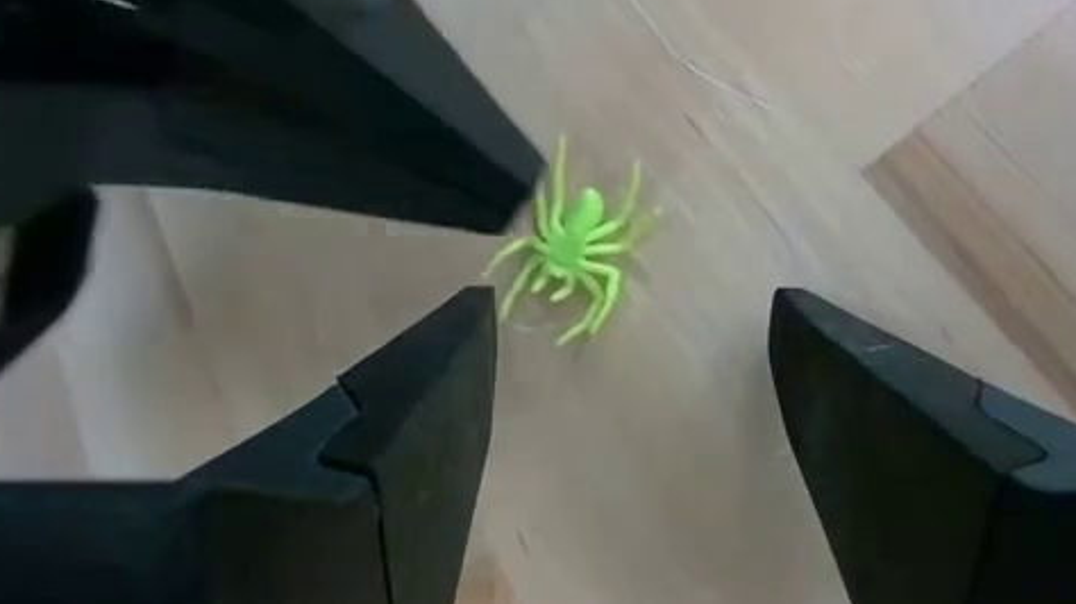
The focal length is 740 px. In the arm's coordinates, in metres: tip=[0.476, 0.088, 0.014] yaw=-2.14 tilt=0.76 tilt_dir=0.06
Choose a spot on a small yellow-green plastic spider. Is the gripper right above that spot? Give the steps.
Small yellow-green plastic spider: at (577, 239)
Going straight down, the gripper lands at: (681, 335)
Gap right in the image ≈ -0.018 m
Gap up in the image ≈ 0.017 m
Image right, in the arm's axes = (cos(yaw), sin(yaw)) = (cos(-2.14), sin(-2.14)) = (-0.539, -0.842)
Image up, in the arm's axes = (-sin(yaw), cos(yaw)) = (0.842, -0.539)
Move = gap right × image right + gap up × image up = -0.018 × (-0.539, -0.842) + 0.017 × (0.842, -0.539) = (0.024, 0.006) m
Goal = tip + move = (0.476, 0.088) + (0.024, 0.006) = (0.500, 0.094) m
Distance to move = √(0.024² + 0.006²) = 0.025 m
Lined up (within 0.02 m)? 0.025 ≥ 0.02, so no
